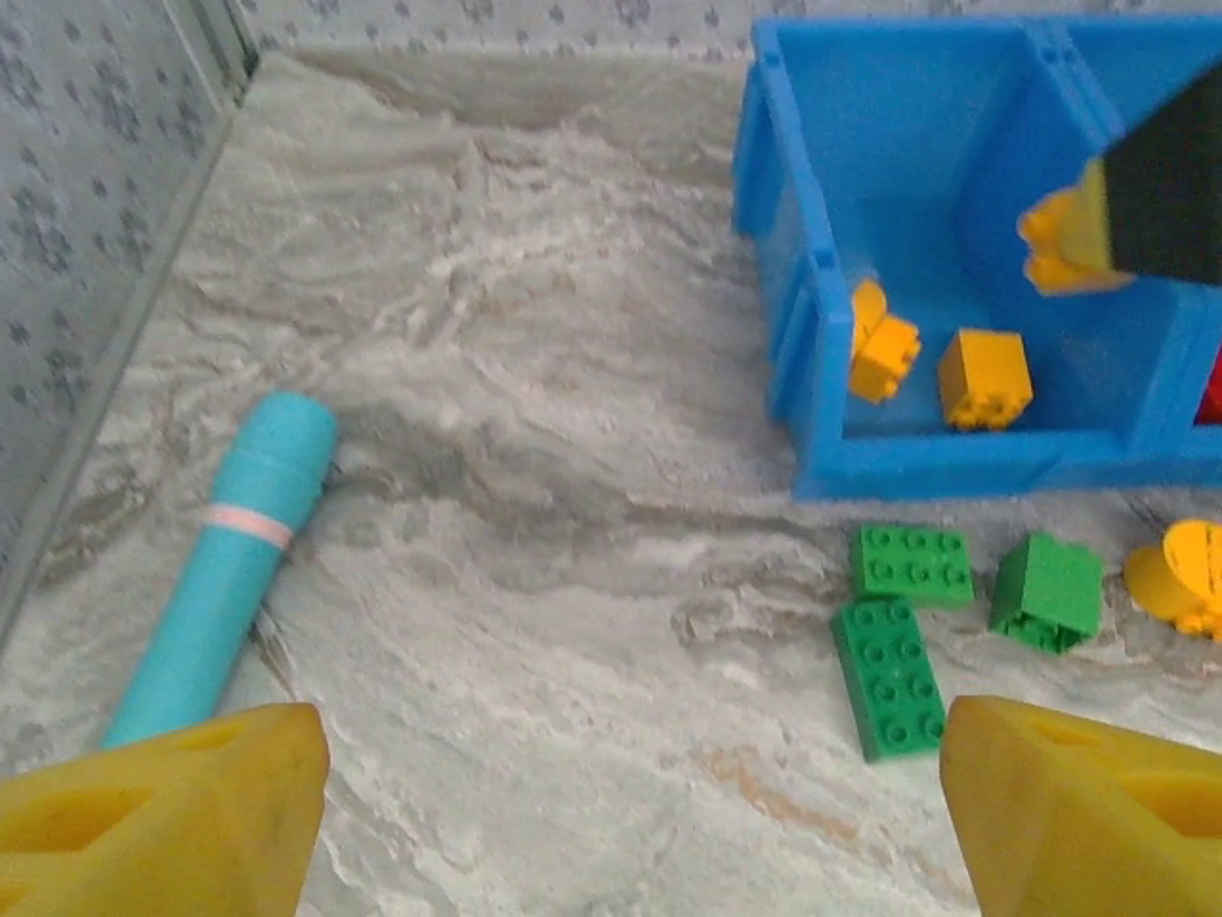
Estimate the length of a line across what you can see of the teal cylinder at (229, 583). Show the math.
True size: about 3.4 cm
Edge pixels: (186, 562), (261, 599)
Size in the image = sqrt((261 - 186)^2 + (599 - 562)^2) = 84 px
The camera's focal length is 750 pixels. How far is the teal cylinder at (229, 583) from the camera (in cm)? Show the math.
Distance = focal length * true size / size in the image = 750 * 3.4 / 84 = 30.4 cm
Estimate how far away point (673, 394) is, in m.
0.403
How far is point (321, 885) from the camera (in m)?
0.286
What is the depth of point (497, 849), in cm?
29.4
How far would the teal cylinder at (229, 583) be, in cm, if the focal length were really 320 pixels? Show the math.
Distance = focal length * true size / size in the image = 320 * 3.4 / 84 = 13.0 cm
